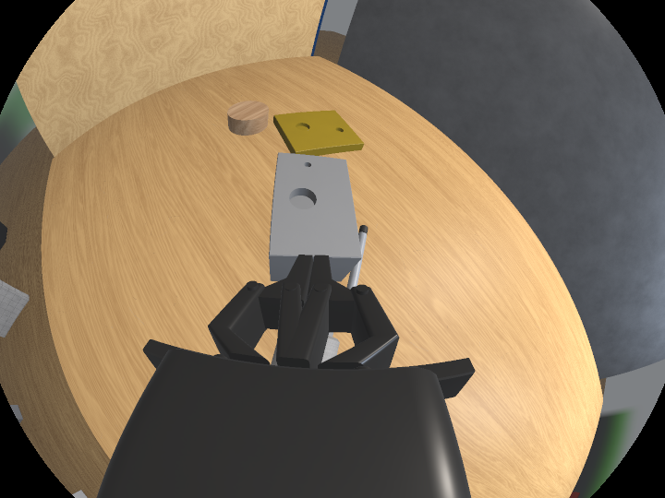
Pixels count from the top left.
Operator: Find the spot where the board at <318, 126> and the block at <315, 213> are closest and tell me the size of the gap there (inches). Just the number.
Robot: 1.8
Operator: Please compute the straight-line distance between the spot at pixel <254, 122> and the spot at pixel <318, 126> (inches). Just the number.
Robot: 3.0
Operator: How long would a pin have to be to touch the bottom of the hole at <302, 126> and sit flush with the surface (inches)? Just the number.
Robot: 0.2
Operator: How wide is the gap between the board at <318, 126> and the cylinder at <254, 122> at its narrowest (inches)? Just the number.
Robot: 0.3
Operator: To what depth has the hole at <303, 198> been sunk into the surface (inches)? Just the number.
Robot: 0.3
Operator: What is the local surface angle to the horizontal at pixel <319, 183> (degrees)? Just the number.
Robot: 0
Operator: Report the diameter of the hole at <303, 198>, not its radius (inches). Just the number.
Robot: 0.7
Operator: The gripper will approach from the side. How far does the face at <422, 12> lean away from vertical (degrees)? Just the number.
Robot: 0
